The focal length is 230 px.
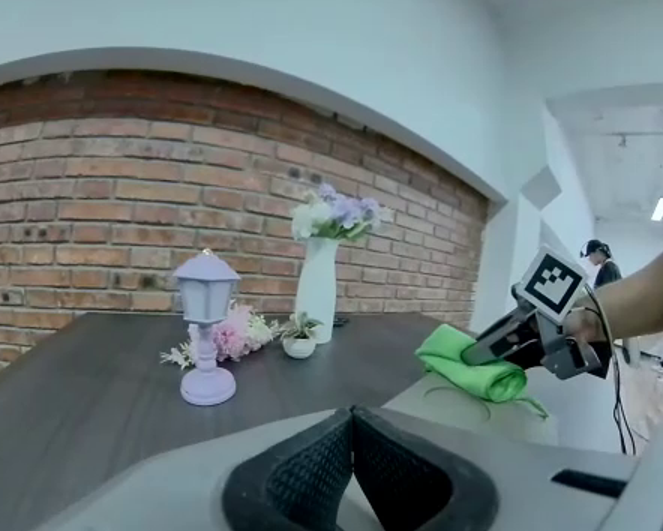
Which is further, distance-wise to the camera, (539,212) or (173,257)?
(539,212)

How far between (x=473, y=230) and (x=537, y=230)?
53.7cm

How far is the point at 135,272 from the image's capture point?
507 mm

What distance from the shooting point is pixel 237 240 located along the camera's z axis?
0.63 metres

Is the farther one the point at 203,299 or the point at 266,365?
the point at 266,365

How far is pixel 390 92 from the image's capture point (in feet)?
2.14

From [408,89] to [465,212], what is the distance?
66.9 centimetres

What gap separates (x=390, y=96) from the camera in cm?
65.4

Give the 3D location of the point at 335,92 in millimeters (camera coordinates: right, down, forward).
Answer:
(6, -492, 575)

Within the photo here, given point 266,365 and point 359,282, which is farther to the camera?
point 359,282

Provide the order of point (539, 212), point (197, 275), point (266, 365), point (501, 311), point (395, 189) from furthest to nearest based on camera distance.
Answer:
1. point (539, 212)
2. point (501, 311)
3. point (395, 189)
4. point (266, 365)
5. point (197, 275)

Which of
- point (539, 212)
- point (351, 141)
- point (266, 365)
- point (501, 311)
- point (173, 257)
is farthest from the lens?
point (539, 212)

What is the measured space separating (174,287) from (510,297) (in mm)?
1498

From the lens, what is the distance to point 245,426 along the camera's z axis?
0.684ft

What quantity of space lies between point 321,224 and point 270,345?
27.2cm

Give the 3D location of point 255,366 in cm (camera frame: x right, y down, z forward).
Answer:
(-13.1, 16.9, 35.2)

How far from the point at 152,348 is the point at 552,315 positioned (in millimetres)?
609

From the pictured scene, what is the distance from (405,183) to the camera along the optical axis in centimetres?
87.8

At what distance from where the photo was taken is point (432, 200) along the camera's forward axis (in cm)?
95.4

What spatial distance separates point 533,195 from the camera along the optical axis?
1.04 meters

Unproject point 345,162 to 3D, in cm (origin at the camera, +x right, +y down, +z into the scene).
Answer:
(4.6, -35.4, 75.7)

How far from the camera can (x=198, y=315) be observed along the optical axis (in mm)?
237

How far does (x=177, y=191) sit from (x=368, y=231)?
20.14 inches
